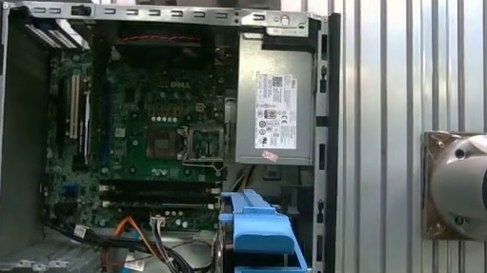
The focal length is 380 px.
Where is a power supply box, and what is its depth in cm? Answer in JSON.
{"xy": [274, 107], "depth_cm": 39.0}
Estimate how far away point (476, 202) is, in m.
0.472
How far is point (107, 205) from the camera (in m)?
0.502
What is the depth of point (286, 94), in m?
0.391
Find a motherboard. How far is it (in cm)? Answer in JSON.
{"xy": [143, 131], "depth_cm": 52.4}
